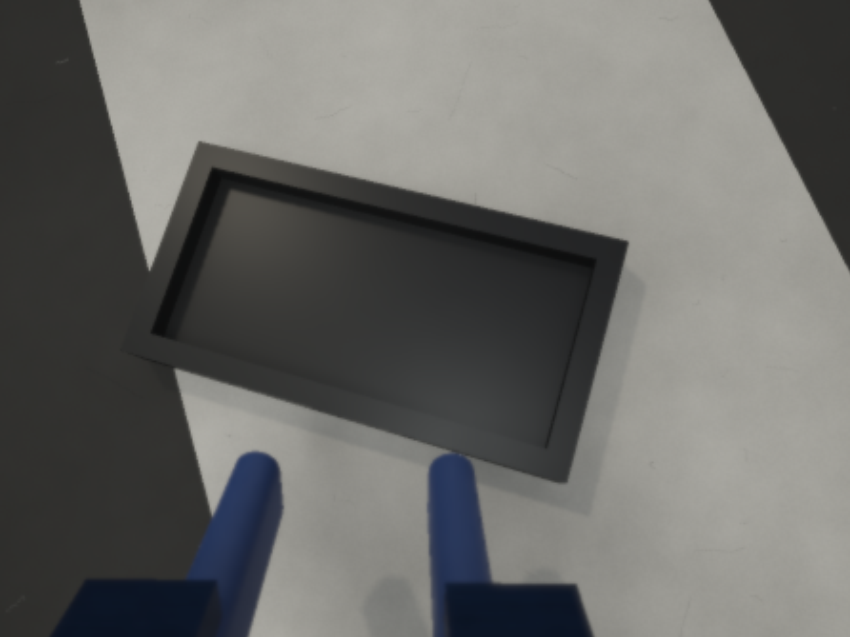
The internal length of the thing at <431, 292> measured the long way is 12.1 cm.
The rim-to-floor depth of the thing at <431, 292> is 0.8 cm.
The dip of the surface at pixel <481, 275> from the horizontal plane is 0 deg.
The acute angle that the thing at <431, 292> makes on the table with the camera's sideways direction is 16 deg.
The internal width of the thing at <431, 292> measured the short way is 5.6 cm.
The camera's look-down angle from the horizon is 75 deg.
